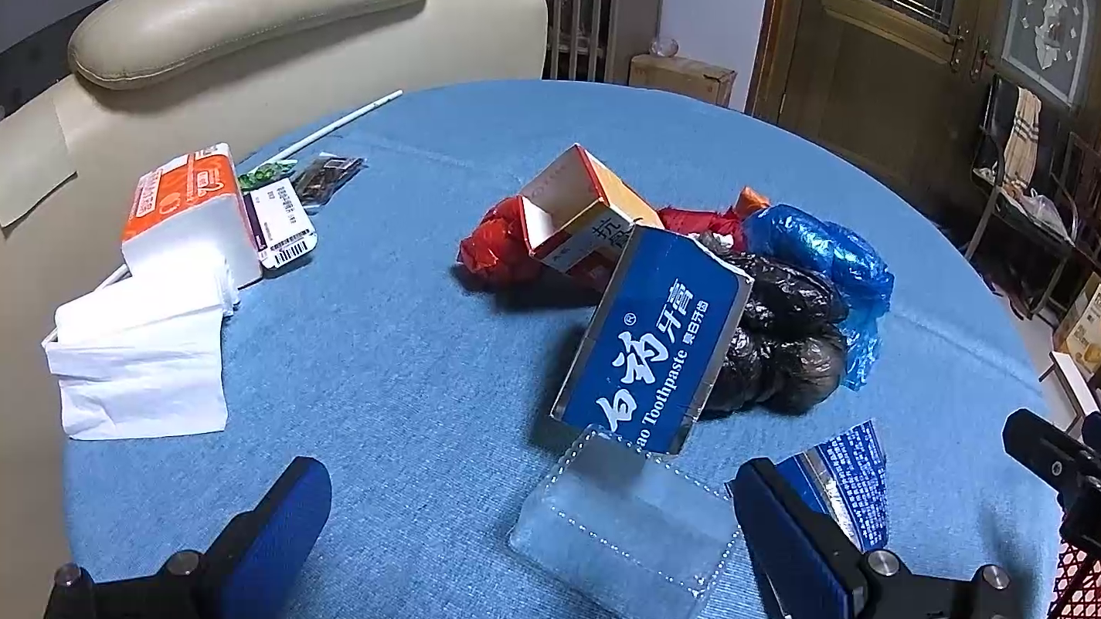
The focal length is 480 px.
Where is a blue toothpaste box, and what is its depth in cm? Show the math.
Position in the image: (647, 362)
Edges: (616, 434), (699, 244)
Apparent span = √((699 - 616)² + (434 - 244)²) = 207 px
Actual span ≈ 8.3 cm
Distance = focal length · actual span / apparent span = 480 · 8.3 / 207 = 19.2 cm
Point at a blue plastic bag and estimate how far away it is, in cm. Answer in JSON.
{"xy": [785, 233], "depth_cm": 22.1}
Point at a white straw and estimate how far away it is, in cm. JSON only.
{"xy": [390, 97], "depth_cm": 59.7}
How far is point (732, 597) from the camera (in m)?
0.16
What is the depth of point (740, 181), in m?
0.43
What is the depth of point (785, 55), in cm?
191.1
